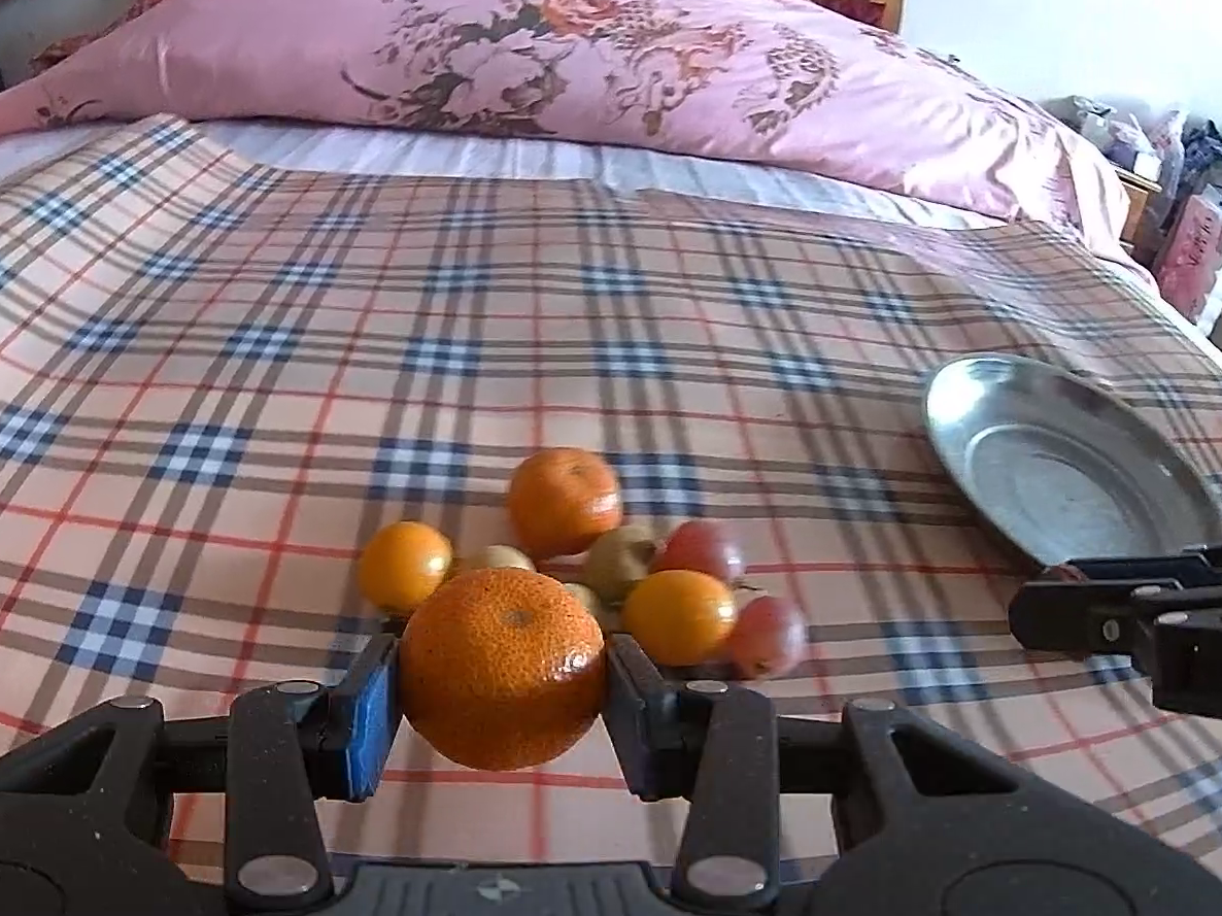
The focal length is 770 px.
the large mandarin real width: 4 cm
depth reading for the large mandarin: 13 cm
